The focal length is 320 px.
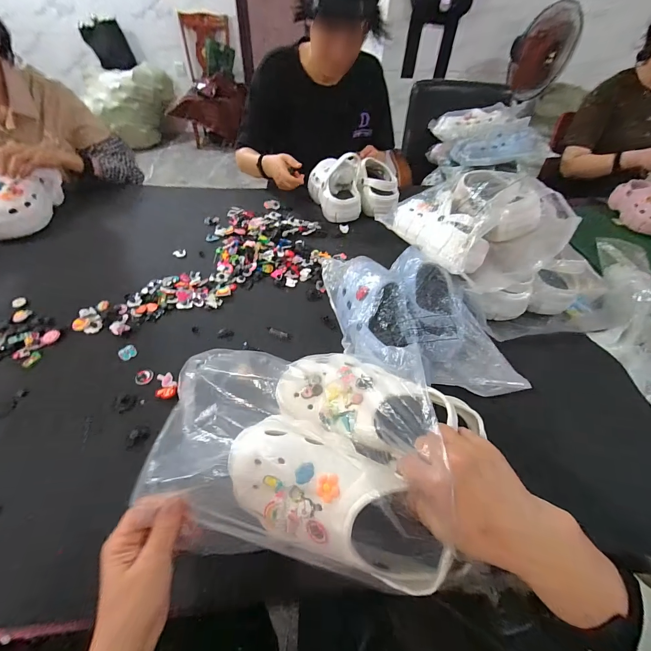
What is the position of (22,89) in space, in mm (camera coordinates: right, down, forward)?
(-791, -618, 830)

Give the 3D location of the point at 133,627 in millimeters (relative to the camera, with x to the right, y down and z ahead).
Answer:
(-152, 240, 252)

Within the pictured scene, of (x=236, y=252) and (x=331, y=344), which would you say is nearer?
(x=331, y=344)

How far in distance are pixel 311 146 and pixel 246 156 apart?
0.793 feet

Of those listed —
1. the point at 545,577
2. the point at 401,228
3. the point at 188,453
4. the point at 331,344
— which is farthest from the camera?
the point at 401,228

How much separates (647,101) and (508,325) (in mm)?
1546

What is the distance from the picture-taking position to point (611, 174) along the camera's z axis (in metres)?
1.345

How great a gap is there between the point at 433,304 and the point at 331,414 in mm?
246

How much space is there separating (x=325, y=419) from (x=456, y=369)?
21.8cm

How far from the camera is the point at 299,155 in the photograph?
1.101m

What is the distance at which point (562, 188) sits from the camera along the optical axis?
1.512 meters

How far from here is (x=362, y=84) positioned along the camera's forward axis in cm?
105.2

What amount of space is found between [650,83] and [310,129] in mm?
1445

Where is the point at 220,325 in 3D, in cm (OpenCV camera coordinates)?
(-19.5, 0.0, 59.2)

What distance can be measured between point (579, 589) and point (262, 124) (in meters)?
1.220

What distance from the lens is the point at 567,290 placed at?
0.603 meters

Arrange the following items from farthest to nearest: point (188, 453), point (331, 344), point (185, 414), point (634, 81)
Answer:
1. point (634, 81)
2. point (331, 344)
3. point (185, 414)
4. point (188, 453)

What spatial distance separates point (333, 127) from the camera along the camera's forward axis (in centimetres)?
110.1

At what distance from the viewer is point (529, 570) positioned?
0.774ft

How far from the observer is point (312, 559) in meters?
0.298

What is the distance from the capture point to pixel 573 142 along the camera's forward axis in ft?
4.969

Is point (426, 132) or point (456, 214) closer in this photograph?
point (456, 214)

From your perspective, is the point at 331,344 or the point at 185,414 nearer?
the point at 185,414
